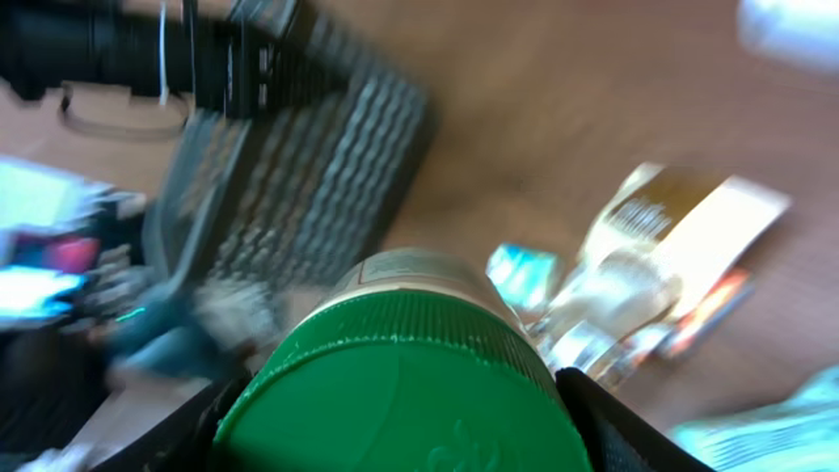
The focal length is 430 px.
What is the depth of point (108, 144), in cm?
77.3
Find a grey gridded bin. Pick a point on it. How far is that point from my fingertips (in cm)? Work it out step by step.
Where the fingertips would meet: at (414, 390), depth: about 9.5 cm
Grey gridded bin: at (286, 185), depth: about 54.6 cm
Ahead = object depth - fingertip depth = 54.6 - 9.5 = 45.1 cm
Right of the fingertips: about -16.6 cm
Down from the fingertips: about -9.7 cm
Total distance = sqrt(ahead^2 + right^2 + down^2) = sqrt(45.1^2 + (-16.6)^2 + (-9.7)^2) = 49.0 cm
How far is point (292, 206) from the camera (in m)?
0.57
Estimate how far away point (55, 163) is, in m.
0.74
